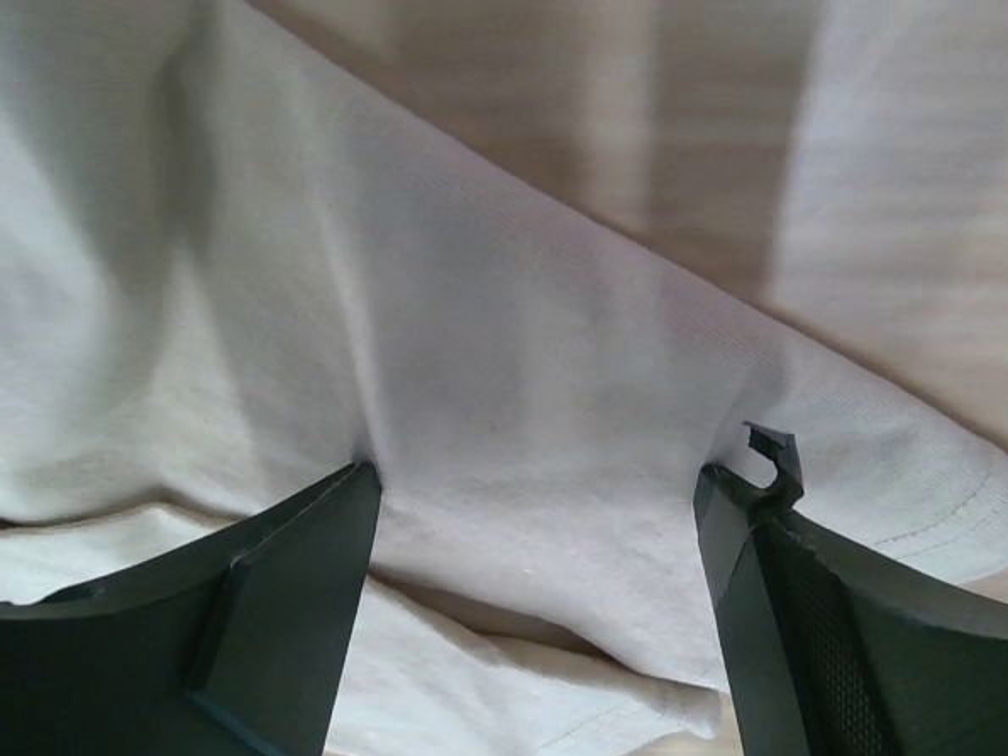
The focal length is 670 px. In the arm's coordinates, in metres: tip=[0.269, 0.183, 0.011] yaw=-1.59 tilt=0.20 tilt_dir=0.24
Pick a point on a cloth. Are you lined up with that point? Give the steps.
Cloth: pixel (273, 283)
Going straight down, the gripper lands at: (532, 486)
Error right in the picture: about -0.047 m
Error up in the picture: about 0.049 m
Picture right, in the arm's axes = (cos(yaw), sin(yaw)) = (cos(-1.59), sin(-1.59)) = (-0.019, -1.000)
Picture up, in the arm's axes = (-sin(yaw), cos(yaw)) = (1.000, -0.019)
Move = error right * picture right + error up * picture up = -0.047 * (-0.019, -1.000) + 0.049 * (1.000, -0.019) = (0.050, 0.046) m
Target = tip + move = (0.269, 0.183) + (0.050, 0.046) = (0.319, 0.229) m
Distance to move = sqrt(0.050^2 + 0.046^2) = 0.068 m
Lined up (within 0.02 m)? 0.068 >= 0.02, so no
